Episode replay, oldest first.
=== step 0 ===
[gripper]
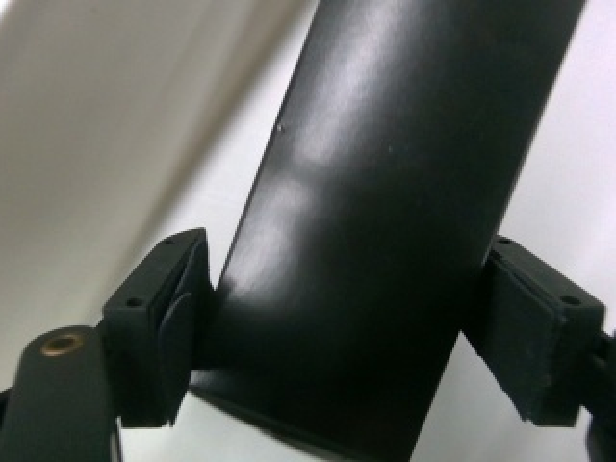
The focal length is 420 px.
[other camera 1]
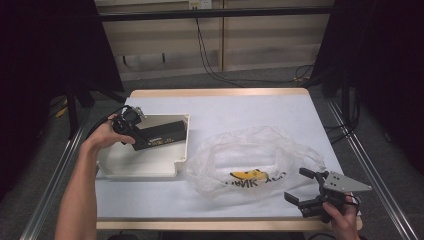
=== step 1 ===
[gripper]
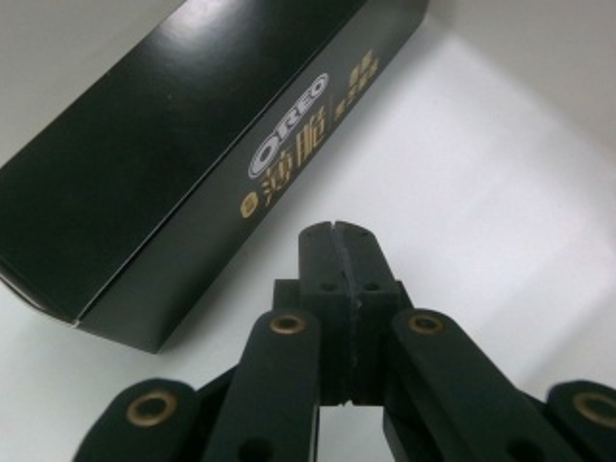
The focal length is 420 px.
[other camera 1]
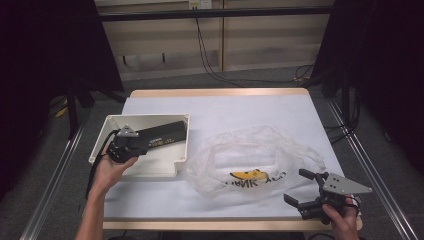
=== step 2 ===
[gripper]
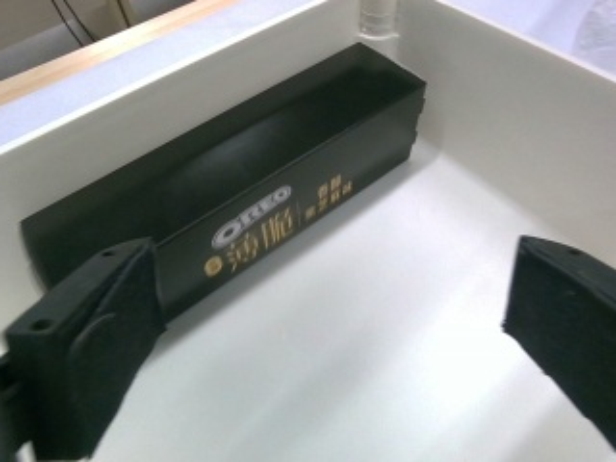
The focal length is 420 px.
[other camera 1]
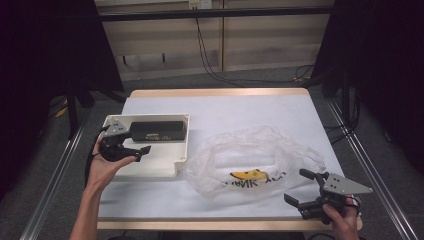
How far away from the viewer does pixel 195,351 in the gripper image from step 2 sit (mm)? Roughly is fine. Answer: About 185 mm.
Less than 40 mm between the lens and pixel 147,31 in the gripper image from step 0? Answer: No.
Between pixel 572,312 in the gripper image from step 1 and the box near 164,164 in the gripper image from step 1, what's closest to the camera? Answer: The box near 164,164 in the gripper image from step 1.
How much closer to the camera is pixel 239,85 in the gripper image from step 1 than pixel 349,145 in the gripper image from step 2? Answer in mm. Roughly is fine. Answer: 75 mm.
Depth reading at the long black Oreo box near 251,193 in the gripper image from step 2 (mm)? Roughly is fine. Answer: About 169 mm.
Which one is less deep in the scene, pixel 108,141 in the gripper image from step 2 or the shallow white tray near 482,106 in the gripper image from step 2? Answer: Pixel 108,141 in the gripper image from step 2.
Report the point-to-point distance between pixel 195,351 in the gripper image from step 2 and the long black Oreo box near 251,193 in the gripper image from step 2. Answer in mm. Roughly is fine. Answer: About 76 mm.
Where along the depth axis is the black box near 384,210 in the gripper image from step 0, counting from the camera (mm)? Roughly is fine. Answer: About 79 mm.
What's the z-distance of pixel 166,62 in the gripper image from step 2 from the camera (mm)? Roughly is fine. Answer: About 314 mm.
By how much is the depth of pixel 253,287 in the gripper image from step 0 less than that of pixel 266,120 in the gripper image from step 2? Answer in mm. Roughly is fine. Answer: 109 mm.
